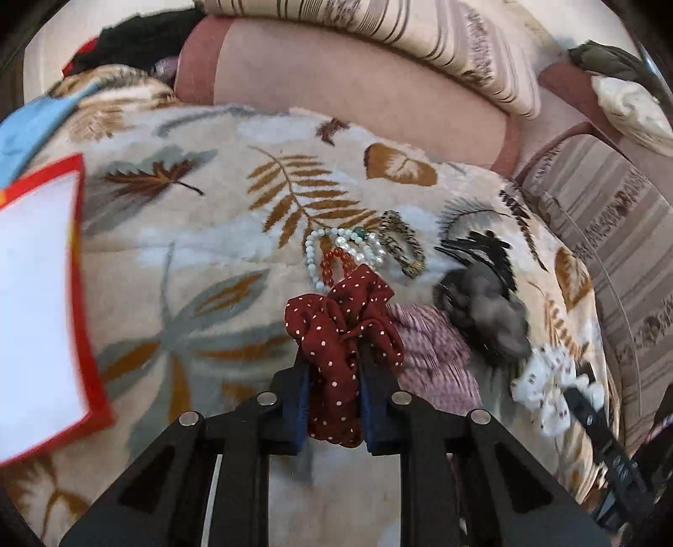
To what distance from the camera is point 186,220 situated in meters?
0.170

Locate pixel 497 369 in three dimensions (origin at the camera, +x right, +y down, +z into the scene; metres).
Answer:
(0.147, 0.079, 0.190)

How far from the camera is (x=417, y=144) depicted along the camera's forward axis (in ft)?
1.485

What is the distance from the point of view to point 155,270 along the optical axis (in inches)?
5.55

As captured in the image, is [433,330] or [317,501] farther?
[433,330]

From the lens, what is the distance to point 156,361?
0.115m

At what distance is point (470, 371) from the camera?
179mm

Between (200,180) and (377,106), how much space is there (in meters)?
0.360

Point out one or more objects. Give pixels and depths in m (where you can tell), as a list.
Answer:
- woven ring-shaped band (402, 244)
- dark red dotted scrunchie (343, 326): 0.114 m
- checked scrunchie (429, 345): 0.153 m
- bead bracelets (343, 253)
- red-rimmed box (42, 330)

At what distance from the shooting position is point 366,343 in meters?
0.113

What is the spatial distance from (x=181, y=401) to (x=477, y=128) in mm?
646

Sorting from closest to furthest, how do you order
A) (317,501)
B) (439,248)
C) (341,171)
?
(317,501)
(439,248)
(341,171)

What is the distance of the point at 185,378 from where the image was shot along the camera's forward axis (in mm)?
117

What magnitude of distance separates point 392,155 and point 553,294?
0.341 meters

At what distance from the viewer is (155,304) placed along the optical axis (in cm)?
13.1

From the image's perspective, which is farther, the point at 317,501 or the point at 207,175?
the point at 207,175

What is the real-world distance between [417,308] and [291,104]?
41.3cm

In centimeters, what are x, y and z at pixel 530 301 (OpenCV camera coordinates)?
(24.6, 2.6, 25.8)
